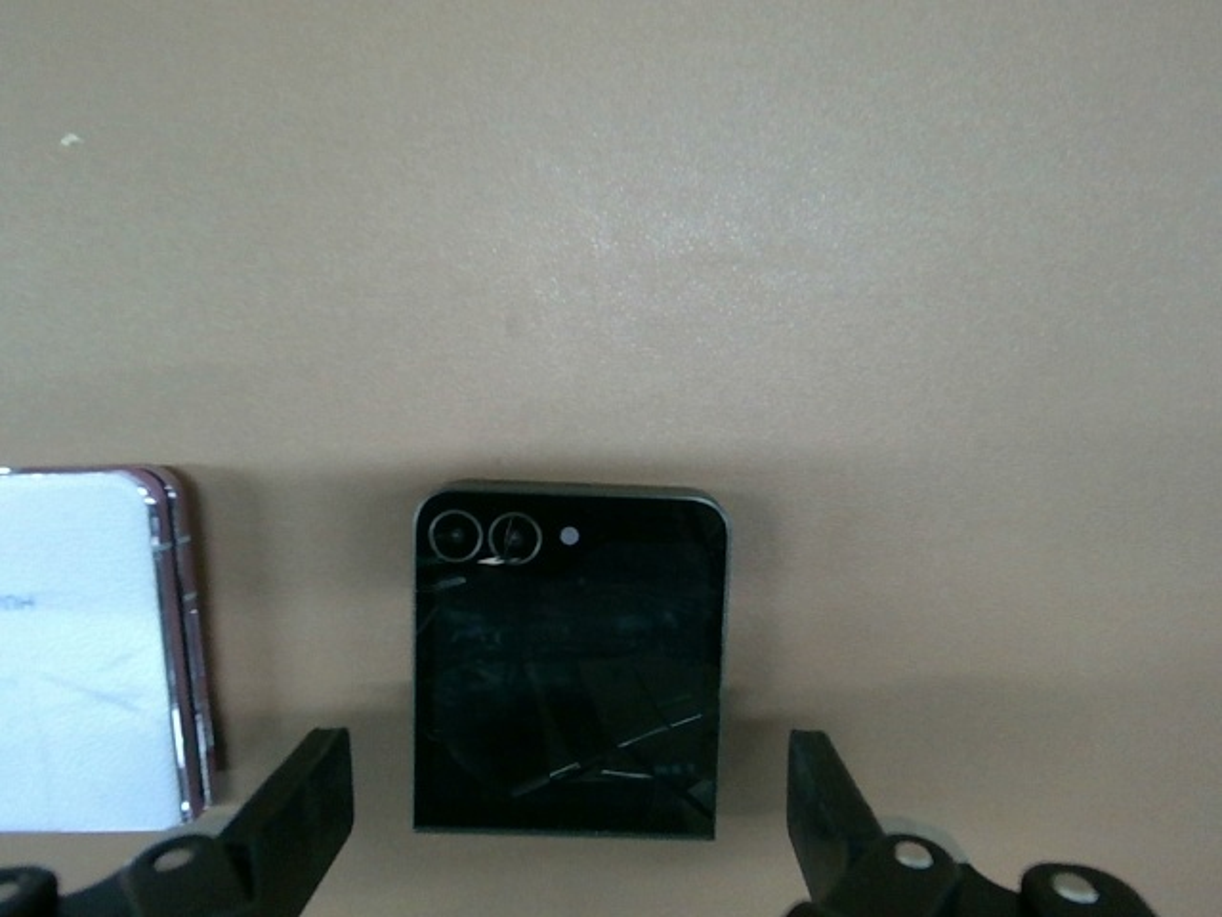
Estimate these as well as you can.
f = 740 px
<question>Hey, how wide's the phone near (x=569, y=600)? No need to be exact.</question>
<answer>7 cm</answer>
